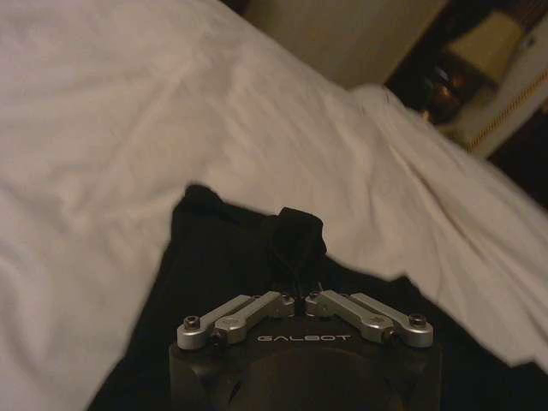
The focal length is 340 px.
Camera distance of the point at [513, 122] in cm? Round it.
193 cm

Camera distance of the point at [59, 333] in cm? Round it.
18 cm

Camera distance of the point at [163, 80] in cm? Round it.
47 cm

